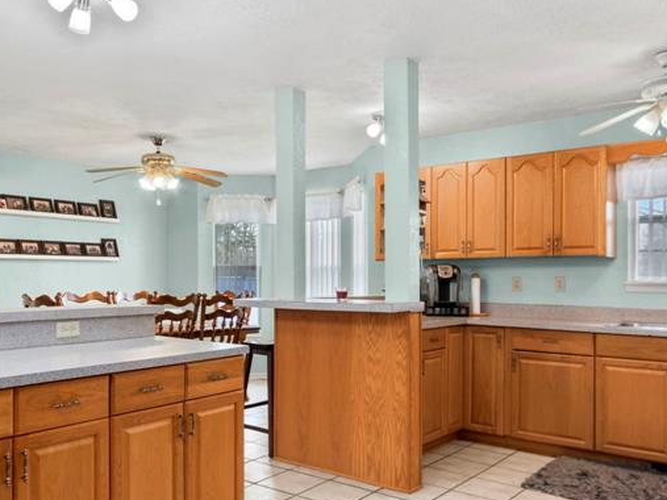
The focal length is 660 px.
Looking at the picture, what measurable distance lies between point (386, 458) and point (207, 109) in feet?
8.94

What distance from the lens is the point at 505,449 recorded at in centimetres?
466

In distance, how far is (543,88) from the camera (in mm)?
4276

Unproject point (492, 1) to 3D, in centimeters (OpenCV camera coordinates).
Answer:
(69, -109, 290)

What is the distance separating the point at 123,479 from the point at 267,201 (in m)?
5.56

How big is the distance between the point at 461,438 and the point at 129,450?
3.08m

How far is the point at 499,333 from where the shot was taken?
15.4 ft

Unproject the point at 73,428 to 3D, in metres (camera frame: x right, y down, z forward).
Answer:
(-0.88, 0.60, 2.17)

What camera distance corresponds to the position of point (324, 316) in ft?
12.9

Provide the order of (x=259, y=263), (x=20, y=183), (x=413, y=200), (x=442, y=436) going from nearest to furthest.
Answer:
(x=413, y=200)
(x=442, y=436)
(x=20, y=183)
(x=259, y=263)

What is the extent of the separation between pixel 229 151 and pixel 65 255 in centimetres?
215

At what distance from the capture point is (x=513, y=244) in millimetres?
5020

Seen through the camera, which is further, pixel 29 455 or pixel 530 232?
pixel 530 232

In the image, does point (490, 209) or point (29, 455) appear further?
point (490, 209)

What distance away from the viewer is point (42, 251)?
6619 millimetres

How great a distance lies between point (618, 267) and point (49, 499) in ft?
13.5

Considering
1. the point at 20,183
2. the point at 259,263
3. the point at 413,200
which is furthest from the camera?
the point at 259,263

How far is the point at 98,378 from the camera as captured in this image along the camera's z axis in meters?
2.25

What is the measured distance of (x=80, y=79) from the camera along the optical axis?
393 cm

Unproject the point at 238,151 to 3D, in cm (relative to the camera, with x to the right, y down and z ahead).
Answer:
(-96, -99, 648)

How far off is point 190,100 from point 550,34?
2383 millimetres

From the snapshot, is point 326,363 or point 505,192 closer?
point 326,363

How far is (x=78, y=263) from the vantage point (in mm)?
6985
